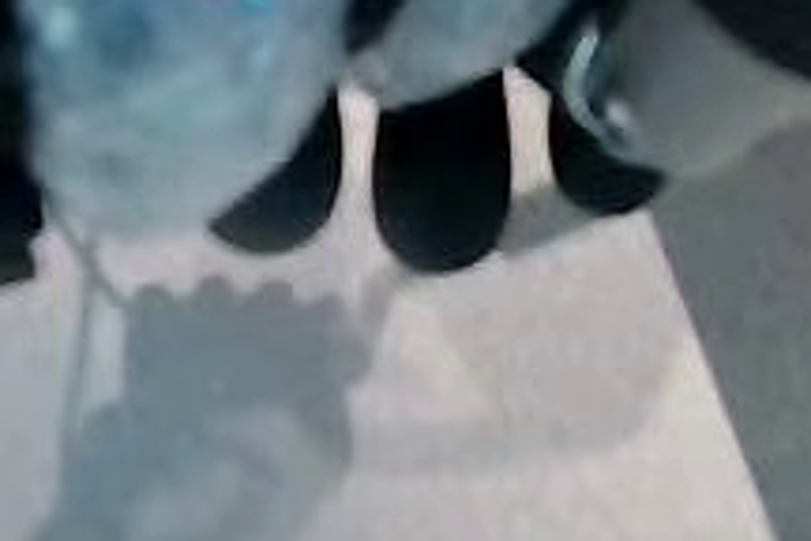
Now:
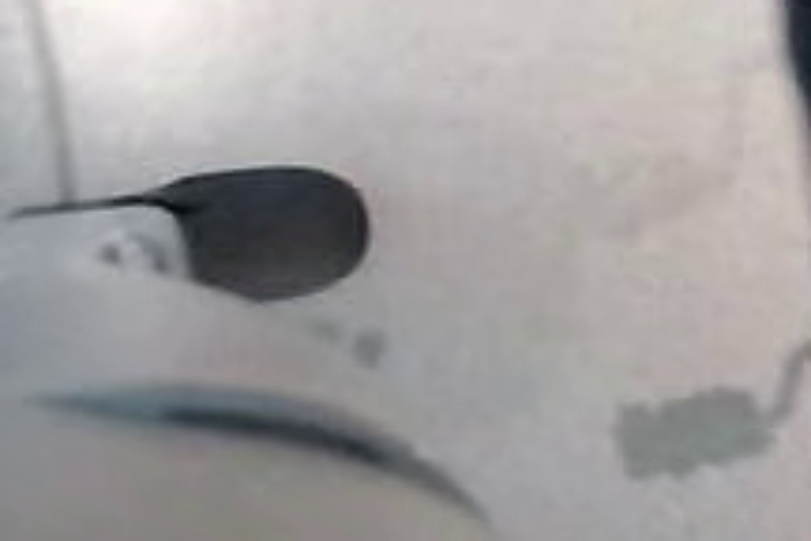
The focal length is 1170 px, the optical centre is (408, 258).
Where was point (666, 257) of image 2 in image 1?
hidden
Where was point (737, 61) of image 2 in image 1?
out of view
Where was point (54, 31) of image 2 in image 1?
out of view
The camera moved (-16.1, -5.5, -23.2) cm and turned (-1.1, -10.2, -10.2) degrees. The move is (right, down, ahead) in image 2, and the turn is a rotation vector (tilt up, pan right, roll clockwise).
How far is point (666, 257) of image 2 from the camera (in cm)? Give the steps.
In image 1: hidden, so can't triangulate
Estimated depth ≈ 62.9 cm
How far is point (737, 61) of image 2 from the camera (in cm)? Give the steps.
In image 1: out of view, so can't triangulate
Estimated depth ≈ 64.1 cm
